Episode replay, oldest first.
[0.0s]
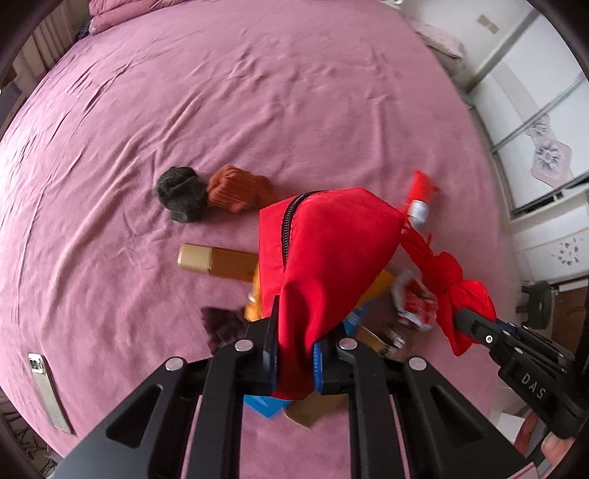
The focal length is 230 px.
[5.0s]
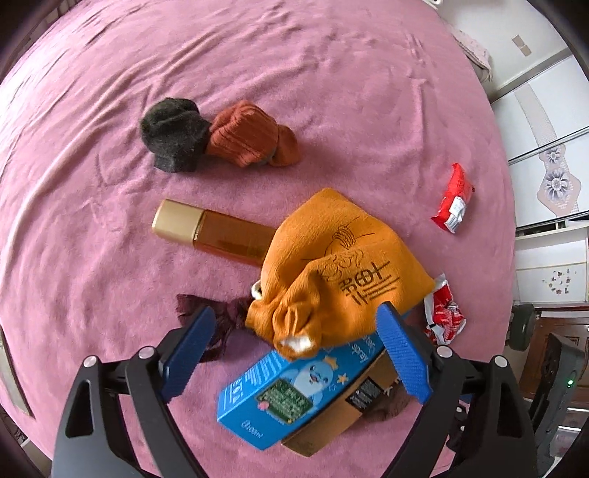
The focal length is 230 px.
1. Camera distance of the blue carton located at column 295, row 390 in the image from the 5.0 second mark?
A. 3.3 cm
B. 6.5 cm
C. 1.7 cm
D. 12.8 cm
D.
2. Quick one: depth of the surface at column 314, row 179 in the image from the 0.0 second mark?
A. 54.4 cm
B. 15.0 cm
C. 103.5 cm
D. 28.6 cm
D.
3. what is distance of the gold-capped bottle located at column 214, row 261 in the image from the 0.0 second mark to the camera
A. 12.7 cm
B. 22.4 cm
B.
